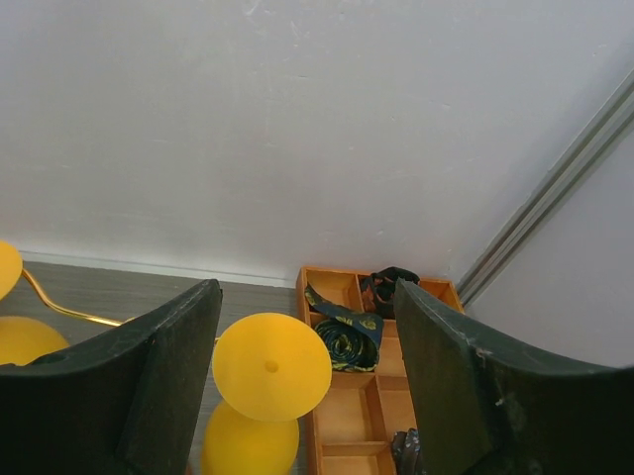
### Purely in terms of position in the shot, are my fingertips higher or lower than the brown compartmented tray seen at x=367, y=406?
The fingertips are higher in the shot.

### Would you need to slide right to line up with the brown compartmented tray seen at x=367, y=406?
Yes

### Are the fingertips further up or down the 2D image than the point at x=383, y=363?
The fingertips are further up in the 2D image.

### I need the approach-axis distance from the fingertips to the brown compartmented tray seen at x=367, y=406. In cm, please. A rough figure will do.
Close to 8 cm.

